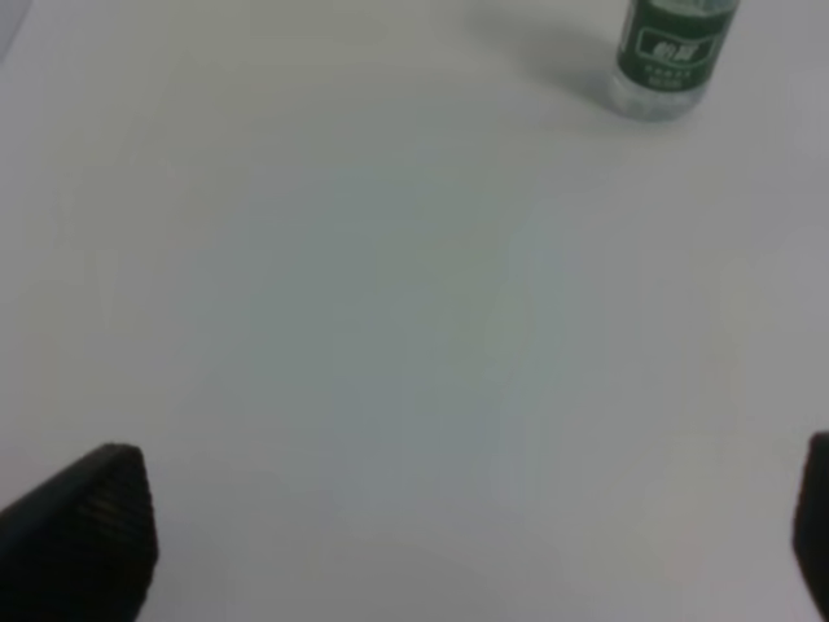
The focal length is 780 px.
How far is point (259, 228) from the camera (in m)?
0.427
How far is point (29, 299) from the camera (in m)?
0.392
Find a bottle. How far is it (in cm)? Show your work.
Position in the image: (671, 38)
Endpoints: (621, 42), (713, 66)
Apparent span = √((713 − 621)² + (66 − 42)²) = 95 px
Real span ≈ 5.3 cm
Depth = focal length × real span ÷ apparent span = 780 × 5.3 ÷ 95 = 43.5 cm
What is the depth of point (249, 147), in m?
0.465
